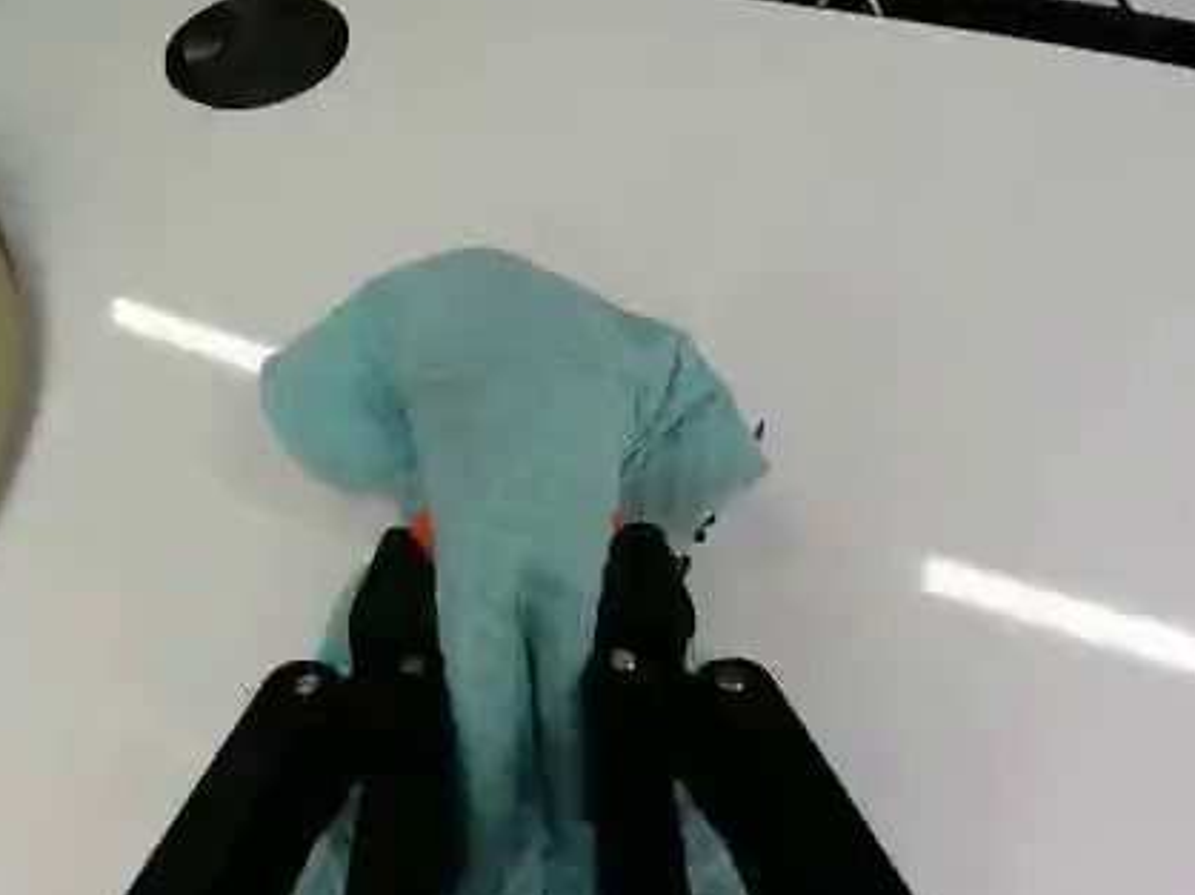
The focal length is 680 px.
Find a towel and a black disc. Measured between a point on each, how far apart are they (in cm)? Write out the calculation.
Towel: pixel (475, 390), depth ≈ 15.5 cm
Black disc: pixel (253, 50), depth ≈ 32.0 cm
Gap across the image ≈ 19.6 cm
Depth gap = 32.0 − 15.5 = 16.5 cm
Total distance = √(gap across the image² + depth gap²) = √(19.6² + 16.5²) = 25.6 cm
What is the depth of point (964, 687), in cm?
18.1
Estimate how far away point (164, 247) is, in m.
0.266
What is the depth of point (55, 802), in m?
0.176
